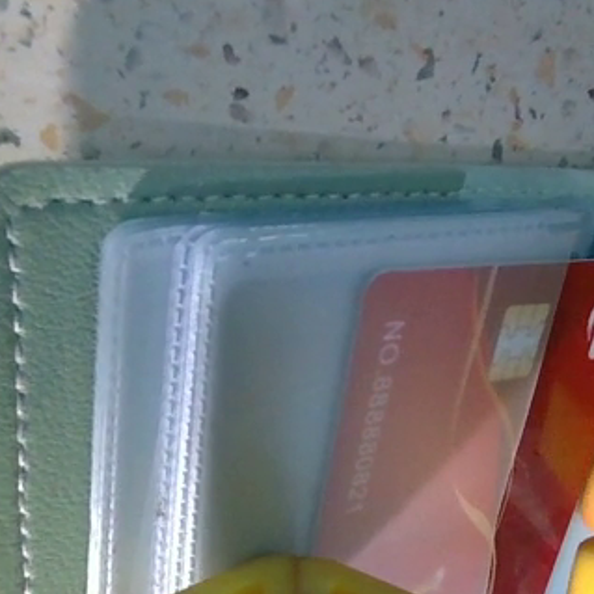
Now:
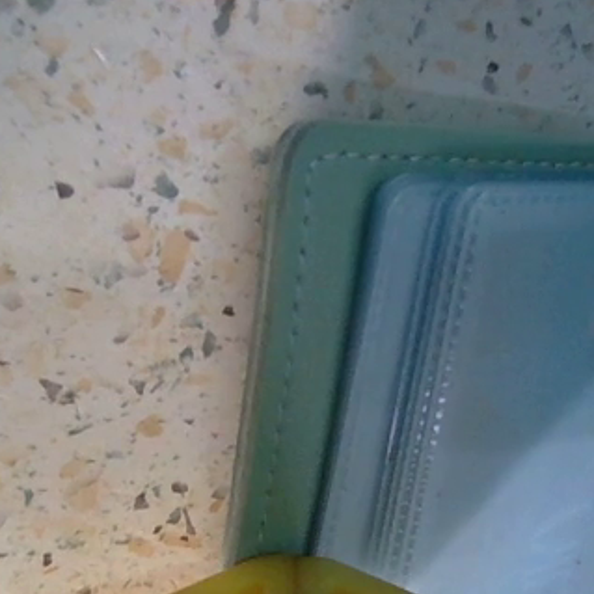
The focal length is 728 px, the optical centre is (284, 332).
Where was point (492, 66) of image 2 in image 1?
[239, 92]
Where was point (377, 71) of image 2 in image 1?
[82, 111]
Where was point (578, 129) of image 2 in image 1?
[367, 152]
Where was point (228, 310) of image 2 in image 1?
out of view
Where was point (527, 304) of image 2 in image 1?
[297, 355]
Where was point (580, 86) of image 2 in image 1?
[362, 105]
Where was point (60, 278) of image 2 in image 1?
out of view
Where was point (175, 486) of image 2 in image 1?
out of view
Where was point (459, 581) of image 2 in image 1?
out of view
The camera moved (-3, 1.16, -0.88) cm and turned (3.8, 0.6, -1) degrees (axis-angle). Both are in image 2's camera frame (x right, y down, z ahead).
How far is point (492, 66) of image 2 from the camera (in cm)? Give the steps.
Match in image 1: (239, 92)
Lens distortion: small
Corrected for the turn = (239, 92) rotated by (-3.8, -0.6, 1) degrees = (236, 144)
Shift in x = 236 - 492 = -256 px
Pixels from centre = 236 - 284 = -48 px
Depth = (focal length * move right - pixels from centre * move ahead) / shift = (728 * (-3) - (-48) * (-0.88)) / (-256) = (-2184 - 42.24) / (-256) = -2226.24 / (-256) = 8.7 cm
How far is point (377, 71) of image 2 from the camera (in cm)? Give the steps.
Match in image 1: (82, 111)
Lens distortion: small
Corrected for the turn = (82, 111) rotated by (-3.8, -0.6, 1) degrees = (81, 159)
Shift in x = 81 - 377 = -296 px
Pixels from centre = 81 - 284 = -203 px
Depth = (focal length * move right - pixels from centre * move ahead) / shift = (728 * (-3) - (-203) * (-0.88)) / (-296) = (-2184 - 178.64) / (-296) = -2362.64 / (-296) = 8.0 cm
